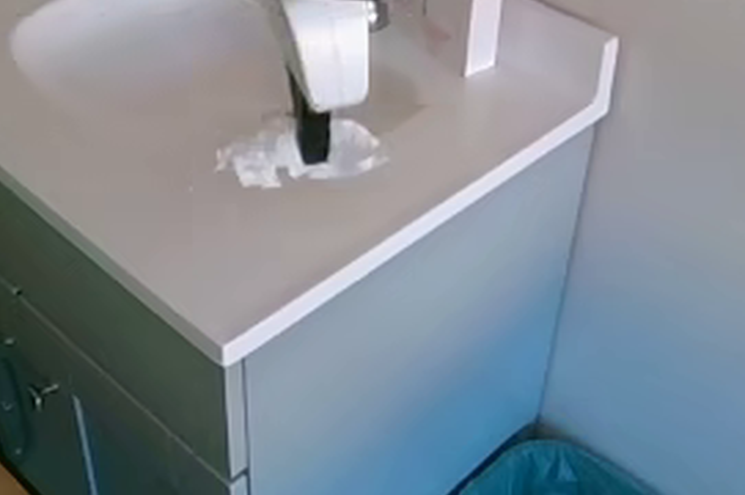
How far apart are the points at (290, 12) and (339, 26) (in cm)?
3.0
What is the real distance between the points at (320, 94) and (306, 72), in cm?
1.7
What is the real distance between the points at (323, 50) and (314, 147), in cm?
15.0
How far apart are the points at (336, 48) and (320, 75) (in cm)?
1.9
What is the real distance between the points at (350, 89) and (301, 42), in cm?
4.3
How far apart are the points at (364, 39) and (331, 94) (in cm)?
3.8
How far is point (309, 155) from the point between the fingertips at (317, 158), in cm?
1.4
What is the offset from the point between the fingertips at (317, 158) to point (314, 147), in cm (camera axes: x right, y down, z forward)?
-0.1, -0.8, -1.7
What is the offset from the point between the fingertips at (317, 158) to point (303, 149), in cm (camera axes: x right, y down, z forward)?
-0.9, -0.6, -1.8
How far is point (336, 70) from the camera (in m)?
0.635
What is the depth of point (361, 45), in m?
0.633
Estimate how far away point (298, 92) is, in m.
0.729
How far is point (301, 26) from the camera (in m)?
0.620
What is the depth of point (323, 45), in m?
0.627
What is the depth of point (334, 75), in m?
0.636
